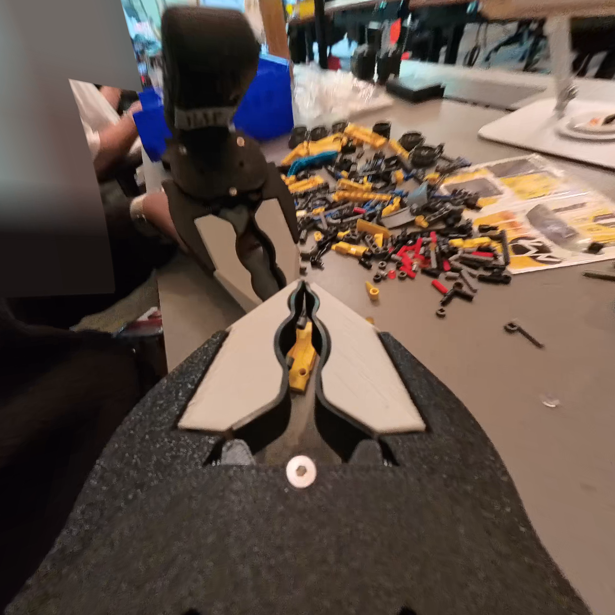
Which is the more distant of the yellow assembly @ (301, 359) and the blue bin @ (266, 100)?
Looks like the blue bin.
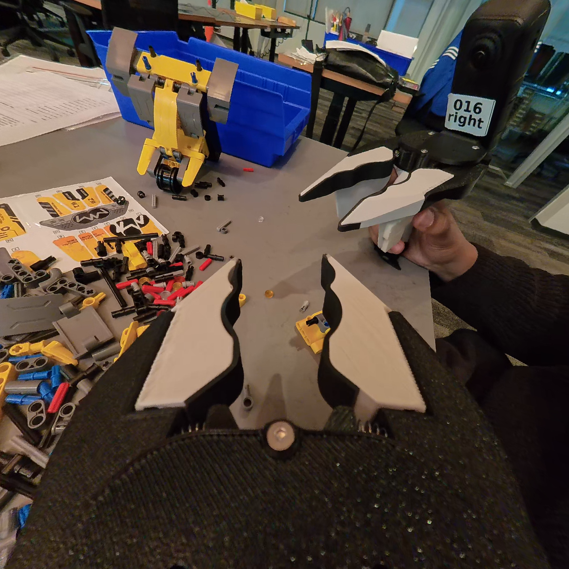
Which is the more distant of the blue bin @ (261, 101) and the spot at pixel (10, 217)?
Looks like the blue bin @ (261, 101).
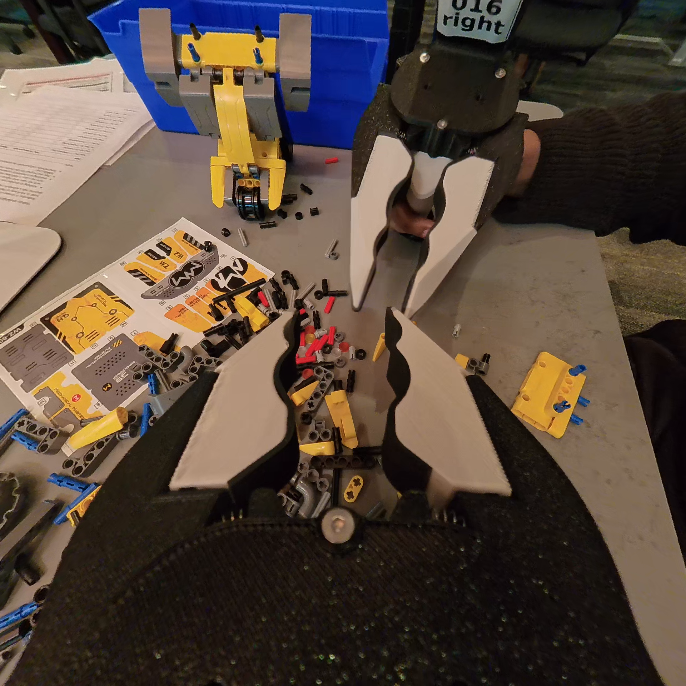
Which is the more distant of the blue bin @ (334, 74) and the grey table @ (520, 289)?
Looks like the blue bin.
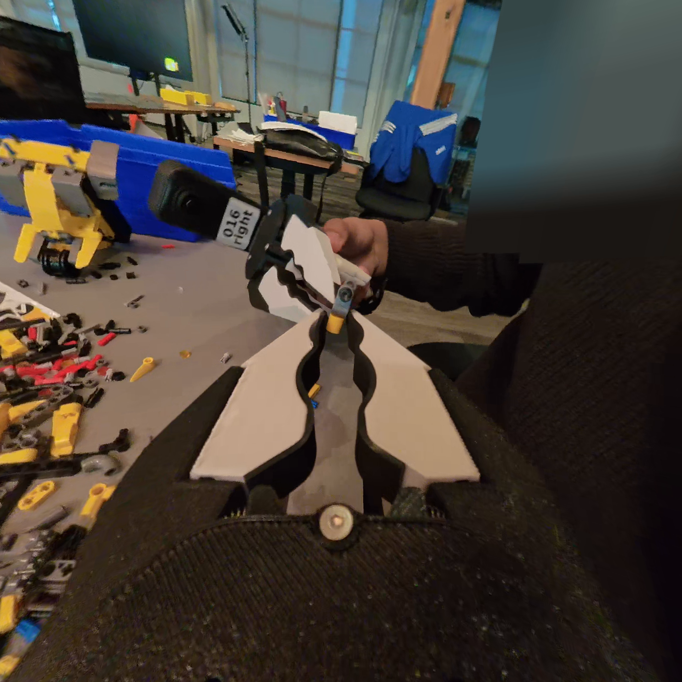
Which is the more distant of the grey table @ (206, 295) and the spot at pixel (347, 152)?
Looks like the spot at pixel (347, 152).
